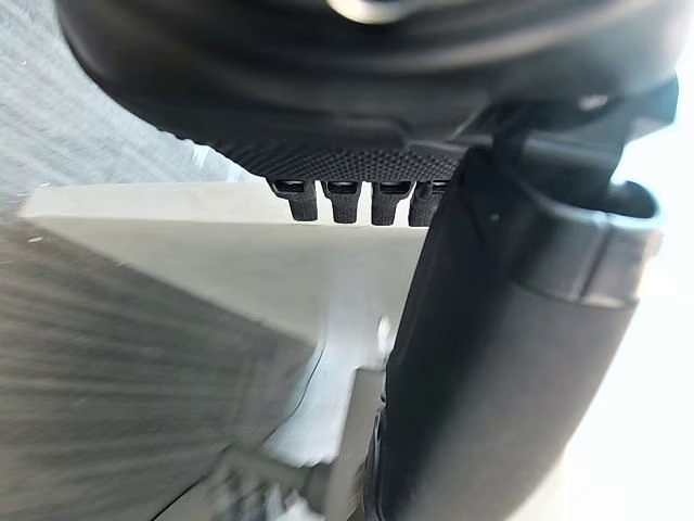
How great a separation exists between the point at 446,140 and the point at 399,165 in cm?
1.7

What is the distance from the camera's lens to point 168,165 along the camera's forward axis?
76.2 centimetres

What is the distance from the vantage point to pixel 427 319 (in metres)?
0.062

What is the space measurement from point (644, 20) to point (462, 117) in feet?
0.077

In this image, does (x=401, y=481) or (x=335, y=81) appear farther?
(x=401, y=481)

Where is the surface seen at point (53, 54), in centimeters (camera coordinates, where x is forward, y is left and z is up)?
(53.3, 52.9, 37.4)

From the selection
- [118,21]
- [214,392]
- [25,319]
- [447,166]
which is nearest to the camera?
[118,21]

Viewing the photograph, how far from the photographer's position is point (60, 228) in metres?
0.490

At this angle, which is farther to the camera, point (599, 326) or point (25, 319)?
point (25, 319)

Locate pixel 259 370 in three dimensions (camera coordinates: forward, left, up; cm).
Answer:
(117.7, 37.6, -35.4)

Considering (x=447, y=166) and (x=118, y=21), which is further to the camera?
(x=447, y=166)

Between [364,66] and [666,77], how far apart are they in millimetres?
41

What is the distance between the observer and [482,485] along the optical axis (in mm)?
63

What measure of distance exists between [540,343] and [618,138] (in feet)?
0.106

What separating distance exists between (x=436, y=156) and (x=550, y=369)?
0.141ft

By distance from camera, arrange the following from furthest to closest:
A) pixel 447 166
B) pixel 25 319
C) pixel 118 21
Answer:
pixel 25 319 → pixel 447 166 → pixel 118 21

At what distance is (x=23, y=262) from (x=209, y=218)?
0.464 meters

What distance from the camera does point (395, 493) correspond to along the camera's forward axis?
0.236 feet

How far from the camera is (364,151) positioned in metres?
0.065

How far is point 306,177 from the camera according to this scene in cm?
8.5

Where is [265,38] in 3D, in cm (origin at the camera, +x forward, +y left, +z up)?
(4.1, 1.2, 3.0)

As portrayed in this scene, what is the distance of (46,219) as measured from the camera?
1.522ft

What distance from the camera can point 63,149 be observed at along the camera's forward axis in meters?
0.568
